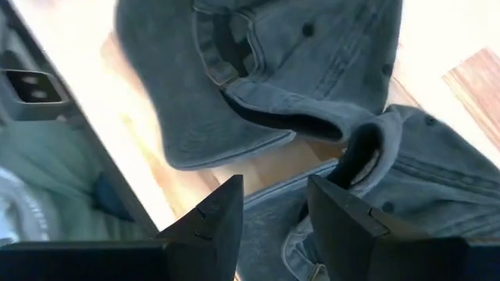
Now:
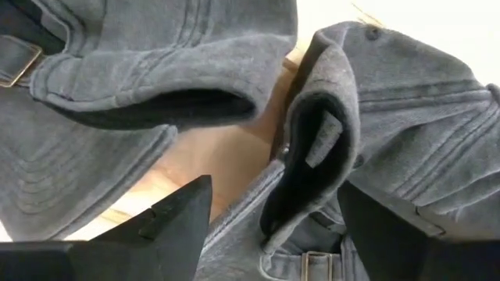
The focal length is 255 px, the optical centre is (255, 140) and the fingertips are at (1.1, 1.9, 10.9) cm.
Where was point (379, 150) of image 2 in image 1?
[409, 207]
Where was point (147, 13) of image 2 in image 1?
[299, 75]
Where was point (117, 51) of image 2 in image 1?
[276, 87]
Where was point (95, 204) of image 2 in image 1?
[230, 156]
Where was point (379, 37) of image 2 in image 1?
[434, 124]
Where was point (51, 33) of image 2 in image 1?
[245, 67]
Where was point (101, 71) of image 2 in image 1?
[266, 93]
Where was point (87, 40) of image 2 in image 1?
[261, 76]
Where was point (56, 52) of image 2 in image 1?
[243, 77]
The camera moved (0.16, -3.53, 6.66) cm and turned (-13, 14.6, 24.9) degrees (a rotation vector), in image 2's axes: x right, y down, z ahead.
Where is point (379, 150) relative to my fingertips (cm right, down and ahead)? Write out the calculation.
In image 1: (409, 207)
Lens distortion: small
With the camera's turn undone = (409, 207) rotated by (13, -14.6, -24.9) degrees = (332, 96)
Disparity in y = 96 - 150 = -54 px
Pixels from centre = 96 - 140 = -44 px
Depth = (focal length * move down - pixels from centre * move ahead) / disparity = (255 * (-3.53) - (-44) * 6.66) / (-54) = (-900.15 - (-293.04)) / (-54) = -607.11 / (-54) = 11.2 cm
Right of the camera = (x - centre x) * depth / focal length = (379 - 255) * 11.2 / 255 = 5.4 cm
Down from the camera = (y - centre y) * depth / focal length = (150 - 140) * 11.2 / 255 = 0.4 cm
From the fingertips = (right, down, depth) - fingertips = (5.4, 0.4, 11.2) - (1.1, 1.9, 10.9) = (4.3, -1.5, 0.3) cm
Is that point where the fingertips would close? maybe
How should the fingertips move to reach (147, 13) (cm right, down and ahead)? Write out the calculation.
In image 1: (299, 75)
Lens distortion: small
With the camera's turn undone = (299, 75) rotated by (13, -14.6, -24.9) degrees = (188, 10)
Disparity in x = 188 - 147 = 41 px
Pixels from centre = 188 - 255 = -67 px
Depth = (focal length * move right - pixels from centre * move ahead) / disparity = (255 * 0.16 - (-67) * 6.66) / 41 = (40.8 - (-446.22)) / 41 = 487.02 / 41 = 11.9 cm
Right of the camera = (x - centre x) * depth / focal length = (147 - 255) * 11.9 / 255 = -5.0 cm
Down from the camera = (y - centre y) * depth / focal length = (13 - 140) * 11.9 / 255 = -5.9 cm
From the fingertips = (right, down, depth) - fingertips = (-5.0, -5.9, 11.9) - (1.1, 1.9, 10.9) = (-6.1, -7.8, 1.0) cm
Is that point where the fingertips would close? no
